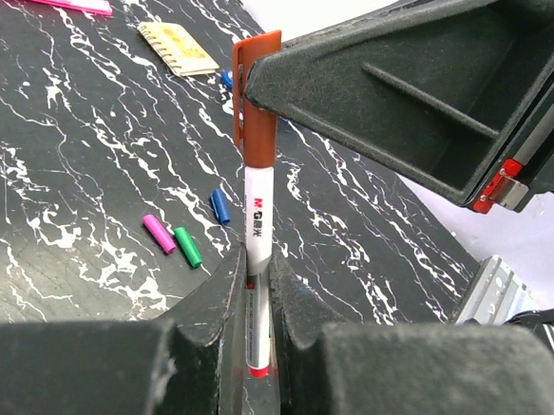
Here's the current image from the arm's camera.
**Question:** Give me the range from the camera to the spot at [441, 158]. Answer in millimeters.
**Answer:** 135

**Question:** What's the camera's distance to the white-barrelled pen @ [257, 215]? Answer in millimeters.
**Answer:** 130

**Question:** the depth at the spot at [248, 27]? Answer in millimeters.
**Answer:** 717

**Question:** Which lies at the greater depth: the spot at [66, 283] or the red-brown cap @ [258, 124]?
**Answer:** spot at [66, 283]

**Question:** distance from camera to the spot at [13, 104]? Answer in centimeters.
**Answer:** 36.5

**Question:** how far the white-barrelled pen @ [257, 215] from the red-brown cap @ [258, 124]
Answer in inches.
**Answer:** 1.2

